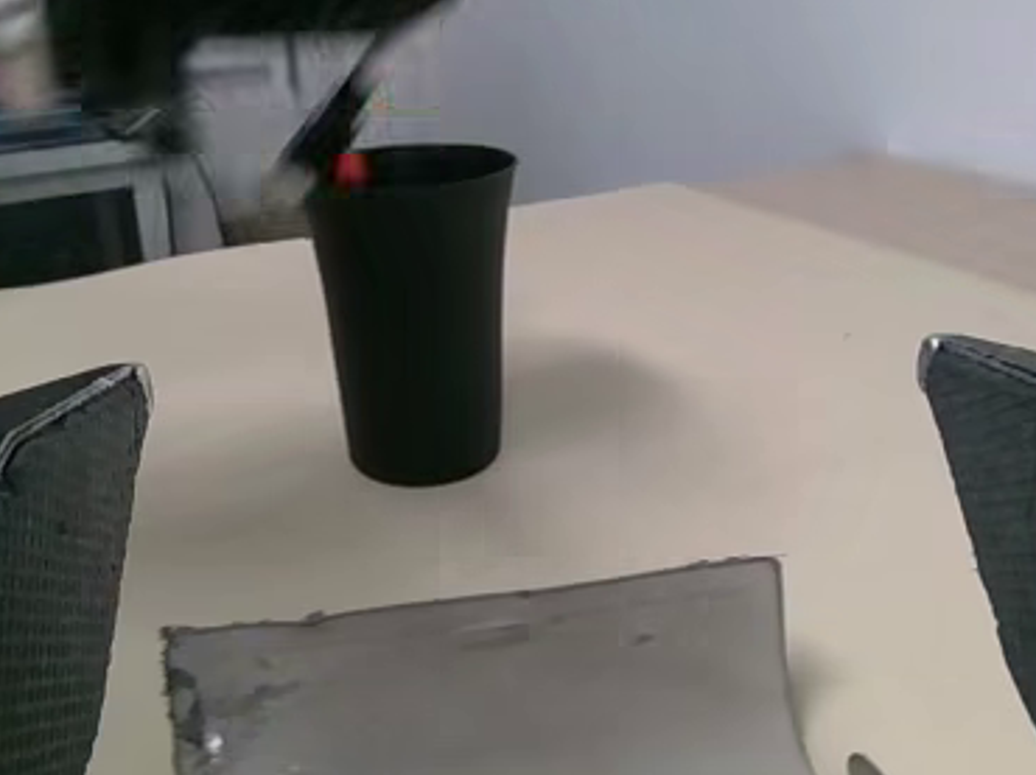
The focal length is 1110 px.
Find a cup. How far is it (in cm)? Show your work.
Pixel: (435, 401)
Edge pixels: (329, 316), (502, 316)
Span in pixels = 502 - 329 = 173 px
Actual span ≈ 6.3 cm
Distance from the camera = focal length × actual span / span in pixels = 1110 × 6.3 / 173 = 40.4 cm
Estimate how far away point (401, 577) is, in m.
0.351
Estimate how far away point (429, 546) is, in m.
0.370
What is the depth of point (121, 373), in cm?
9.6
